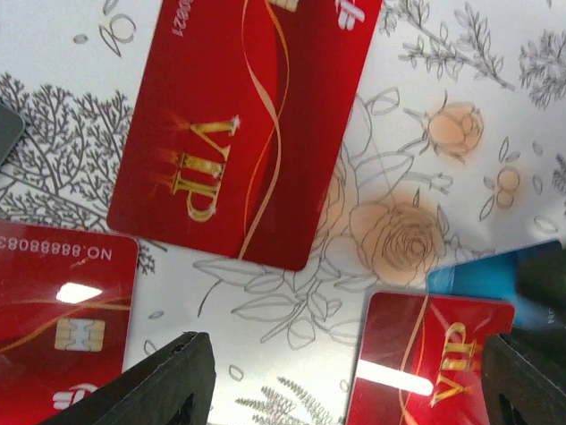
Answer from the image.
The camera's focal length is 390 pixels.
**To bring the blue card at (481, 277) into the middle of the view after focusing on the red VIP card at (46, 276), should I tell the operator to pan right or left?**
Right

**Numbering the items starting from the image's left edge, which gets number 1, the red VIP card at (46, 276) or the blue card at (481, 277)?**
The red VIP card

